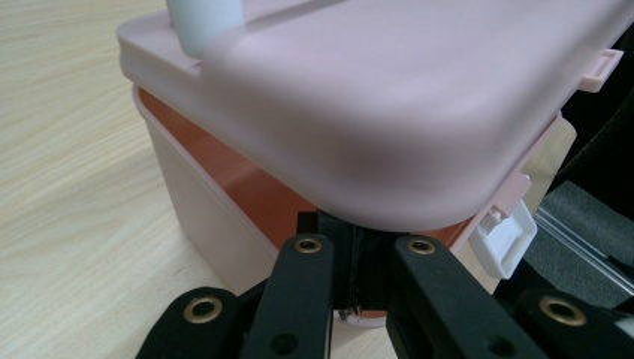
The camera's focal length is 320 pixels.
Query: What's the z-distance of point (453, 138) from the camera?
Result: 0.07 metres.
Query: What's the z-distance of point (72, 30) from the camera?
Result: 0.35 metres.
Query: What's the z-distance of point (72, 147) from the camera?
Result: 0.26 metres.
